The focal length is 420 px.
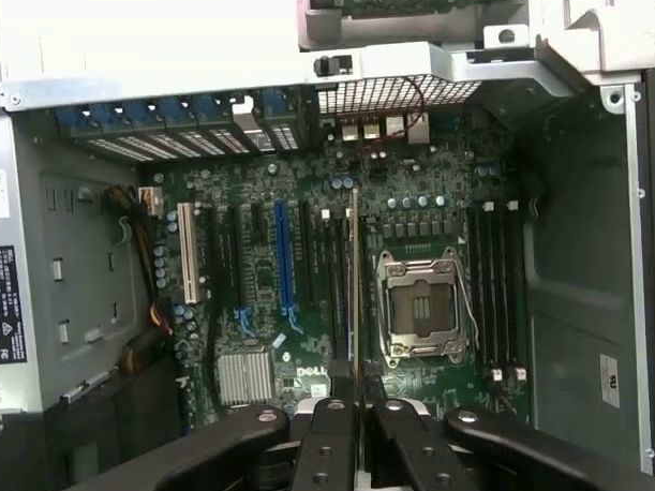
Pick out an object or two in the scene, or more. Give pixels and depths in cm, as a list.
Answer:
- single empty processor socket (418, 307): 36.9 cm

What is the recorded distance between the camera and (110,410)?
0.26 m

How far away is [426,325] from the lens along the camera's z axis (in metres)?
0.37

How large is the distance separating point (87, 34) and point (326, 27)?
221 mm

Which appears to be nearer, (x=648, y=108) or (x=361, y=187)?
(x=648, y=108)

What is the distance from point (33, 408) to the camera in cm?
23.1

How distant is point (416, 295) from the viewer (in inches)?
14.50

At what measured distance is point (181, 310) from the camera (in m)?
0.37

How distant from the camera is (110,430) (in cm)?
25.7

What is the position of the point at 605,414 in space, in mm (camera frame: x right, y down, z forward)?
(180, 109, 270)

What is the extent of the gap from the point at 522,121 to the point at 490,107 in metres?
0.03

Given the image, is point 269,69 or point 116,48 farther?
point 116,48

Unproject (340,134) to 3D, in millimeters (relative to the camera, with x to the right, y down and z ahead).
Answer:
(11, -96, 364)

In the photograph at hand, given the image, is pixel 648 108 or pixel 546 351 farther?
pixel 546 351

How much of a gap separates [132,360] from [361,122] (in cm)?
25.7

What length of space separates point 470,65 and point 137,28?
31.1 cm

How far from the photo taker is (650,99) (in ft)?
0.71

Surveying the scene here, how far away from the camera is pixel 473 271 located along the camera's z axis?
0.37 meters
